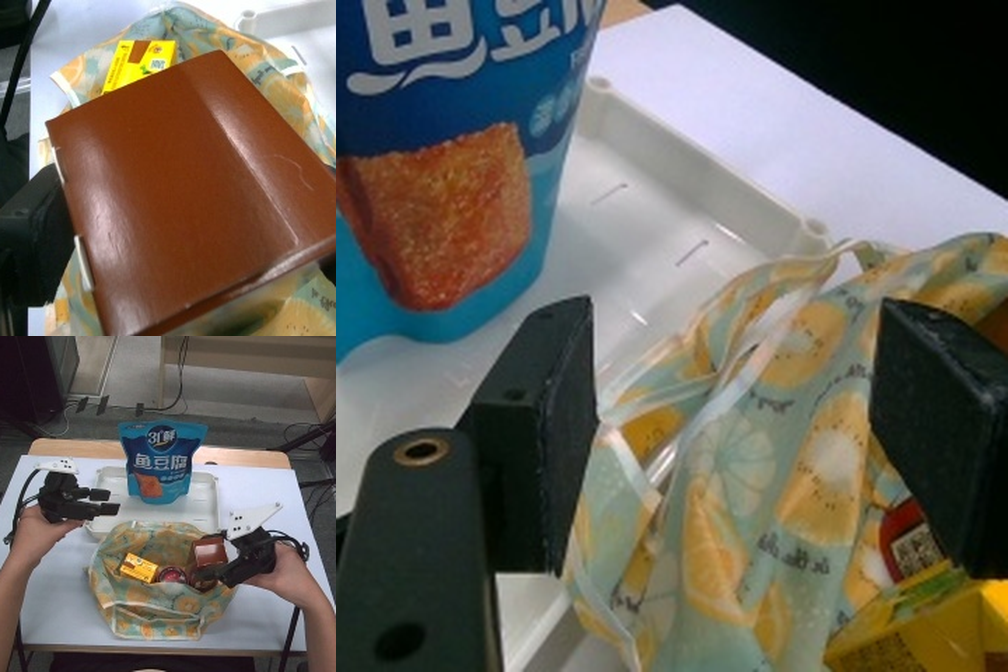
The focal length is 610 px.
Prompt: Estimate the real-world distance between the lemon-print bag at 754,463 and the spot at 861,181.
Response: About 13.4 in

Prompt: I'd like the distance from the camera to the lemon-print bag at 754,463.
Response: About 7.8 in

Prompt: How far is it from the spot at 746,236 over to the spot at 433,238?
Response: About 8.0 in

